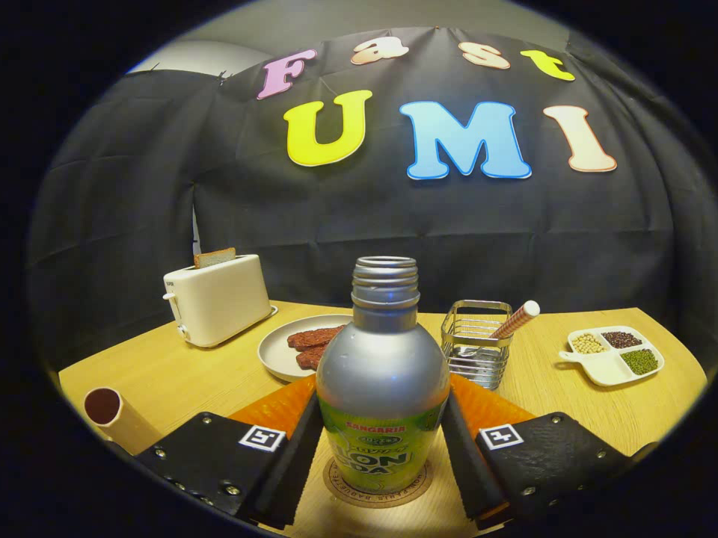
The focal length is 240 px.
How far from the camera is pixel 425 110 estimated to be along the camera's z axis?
531 mm

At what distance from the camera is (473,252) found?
0.549 meters

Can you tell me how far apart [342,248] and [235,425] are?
63.0 cm

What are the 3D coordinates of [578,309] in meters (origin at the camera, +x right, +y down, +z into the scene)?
(0.570, 0.117, 0.442)

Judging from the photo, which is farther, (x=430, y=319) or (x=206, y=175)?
(x=206, y=175)

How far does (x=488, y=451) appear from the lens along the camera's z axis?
1.98 inches

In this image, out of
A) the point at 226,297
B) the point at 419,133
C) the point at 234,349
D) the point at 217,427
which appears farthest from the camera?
the point at 419,133

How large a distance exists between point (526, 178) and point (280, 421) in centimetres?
67.7

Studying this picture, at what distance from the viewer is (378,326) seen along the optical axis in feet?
0.314

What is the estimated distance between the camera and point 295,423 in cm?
8.4

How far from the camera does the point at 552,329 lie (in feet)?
1.044

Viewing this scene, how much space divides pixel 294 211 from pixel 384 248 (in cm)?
31.9

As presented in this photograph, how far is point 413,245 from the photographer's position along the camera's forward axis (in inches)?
23.83

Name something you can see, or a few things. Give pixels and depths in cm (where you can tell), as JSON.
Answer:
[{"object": "orange ribbed mat", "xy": [278, 407], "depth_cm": 9.6}, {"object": "round brown cork coaster", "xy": [379, 501]}, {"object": "green label", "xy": [381, 450], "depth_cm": 8.6}, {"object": "pale wooden worktop", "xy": [200, 374], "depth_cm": 28.6}, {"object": "wire basket", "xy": [475, 340]}]

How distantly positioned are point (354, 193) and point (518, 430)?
669mm

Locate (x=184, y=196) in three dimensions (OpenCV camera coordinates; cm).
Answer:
(-77.4, -36.6, 82.7)

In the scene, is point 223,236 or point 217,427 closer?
point 217,427

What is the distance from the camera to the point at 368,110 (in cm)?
59.5
